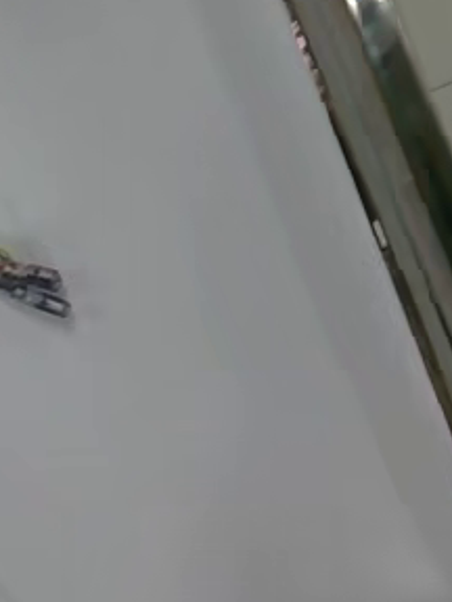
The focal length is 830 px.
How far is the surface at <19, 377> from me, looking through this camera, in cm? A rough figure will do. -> 26 centimetres.
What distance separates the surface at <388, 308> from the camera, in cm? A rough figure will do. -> 25 centimetres.
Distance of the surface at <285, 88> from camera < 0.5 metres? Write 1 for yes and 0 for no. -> 1
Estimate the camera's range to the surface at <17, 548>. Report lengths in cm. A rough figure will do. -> 27 centimetres.
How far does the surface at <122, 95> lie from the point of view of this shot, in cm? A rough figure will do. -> 25 centimetres.
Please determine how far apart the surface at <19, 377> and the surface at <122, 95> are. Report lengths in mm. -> 92 millimetres.
